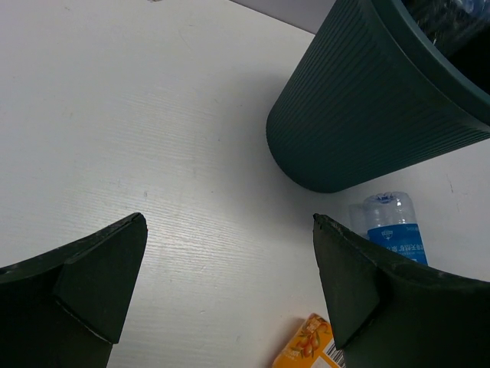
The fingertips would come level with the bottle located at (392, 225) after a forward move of 0.123 meters.
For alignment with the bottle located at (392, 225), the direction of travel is right.
